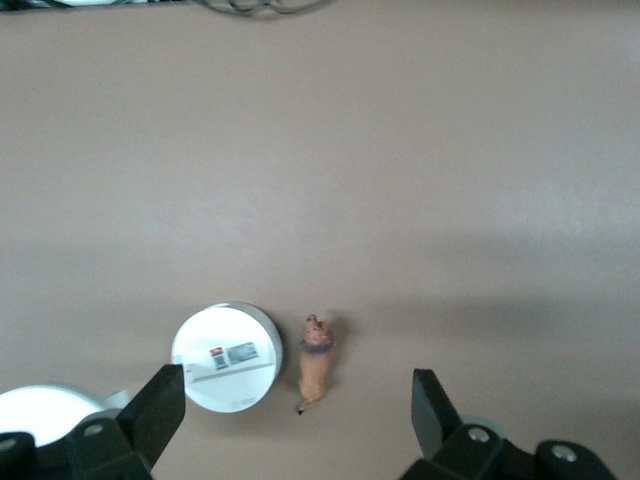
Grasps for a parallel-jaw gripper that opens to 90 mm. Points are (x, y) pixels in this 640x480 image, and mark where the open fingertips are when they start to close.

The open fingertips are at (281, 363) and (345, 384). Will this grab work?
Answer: Yes

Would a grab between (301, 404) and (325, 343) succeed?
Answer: No

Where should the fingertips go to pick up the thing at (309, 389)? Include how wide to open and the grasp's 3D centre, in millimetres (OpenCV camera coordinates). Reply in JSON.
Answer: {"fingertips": [[291, 353], [341, 360]], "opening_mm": 52, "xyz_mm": [-7, 117, 404]}

